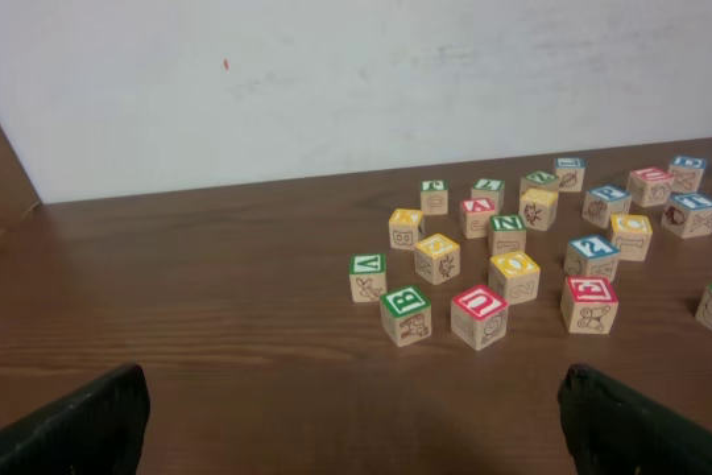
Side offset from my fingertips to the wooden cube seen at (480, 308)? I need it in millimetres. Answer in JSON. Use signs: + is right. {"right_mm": 94}
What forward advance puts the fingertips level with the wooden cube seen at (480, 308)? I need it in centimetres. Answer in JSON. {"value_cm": 18.3}
